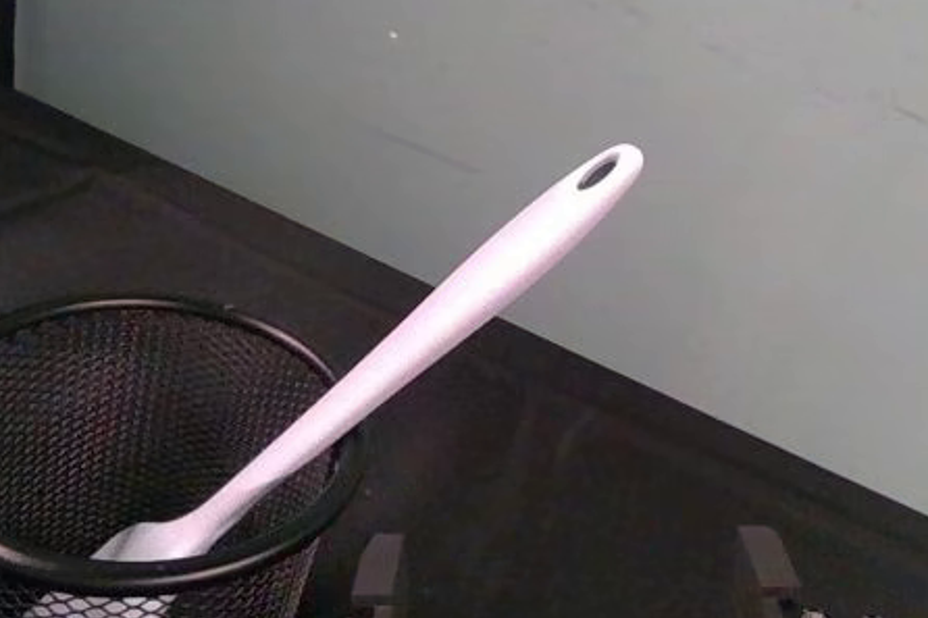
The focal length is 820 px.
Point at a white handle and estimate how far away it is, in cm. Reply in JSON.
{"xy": [564, 213], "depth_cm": 17.6}
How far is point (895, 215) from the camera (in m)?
0.659
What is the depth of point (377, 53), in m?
0.743
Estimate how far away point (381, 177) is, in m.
0.787
